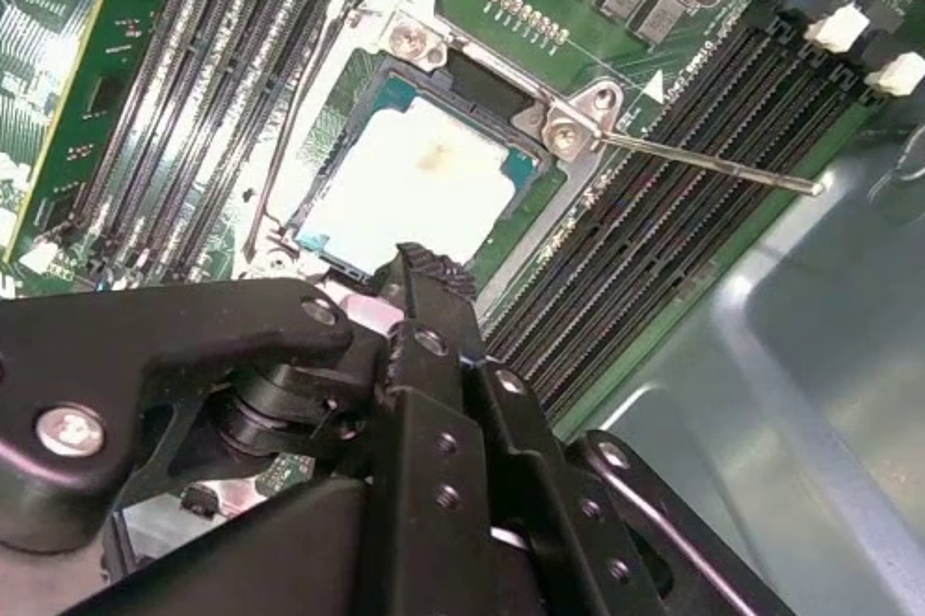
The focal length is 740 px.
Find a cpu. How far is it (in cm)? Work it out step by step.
Position in the image: (410, 174)
Opposite edges: (371, 273), (465, 123)
Apparent size = √((465 − 371)² + (273 − 123)²) = 177 px
True size ≈ 4.8 cm
Depth = focal length × true size ÷ apparent size = 740 × 4.8 ÷ 177 = 20.1 cm
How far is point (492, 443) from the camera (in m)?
0.110
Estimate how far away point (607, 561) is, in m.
0.086
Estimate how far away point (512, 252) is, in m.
0.210
